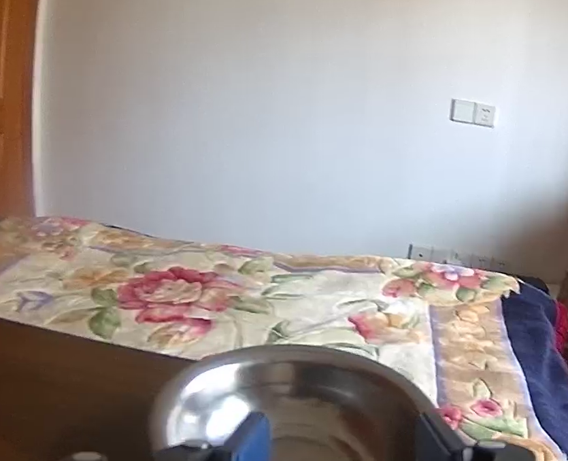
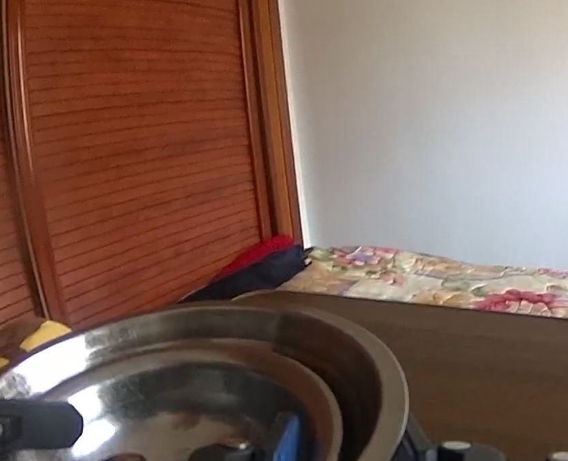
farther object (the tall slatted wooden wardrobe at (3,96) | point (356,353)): tall slatted wooden wardrobe at (3,96)
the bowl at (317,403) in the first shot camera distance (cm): 22
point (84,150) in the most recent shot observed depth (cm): 95
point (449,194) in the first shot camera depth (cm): 187
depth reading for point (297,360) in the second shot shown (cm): 18
